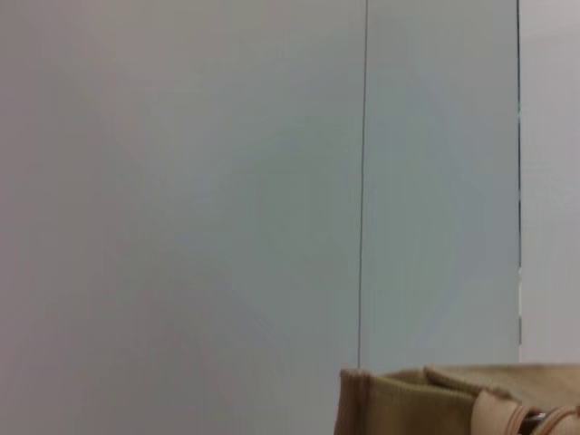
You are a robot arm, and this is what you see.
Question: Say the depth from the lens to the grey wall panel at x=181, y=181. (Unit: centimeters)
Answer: about 44.6 cm

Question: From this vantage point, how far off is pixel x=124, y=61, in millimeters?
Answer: about 418 mm

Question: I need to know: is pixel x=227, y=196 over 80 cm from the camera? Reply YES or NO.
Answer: NO

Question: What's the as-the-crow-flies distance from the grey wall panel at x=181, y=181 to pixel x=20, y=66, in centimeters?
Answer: about 13.9 cm

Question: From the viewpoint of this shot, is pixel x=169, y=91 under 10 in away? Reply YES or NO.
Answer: NO

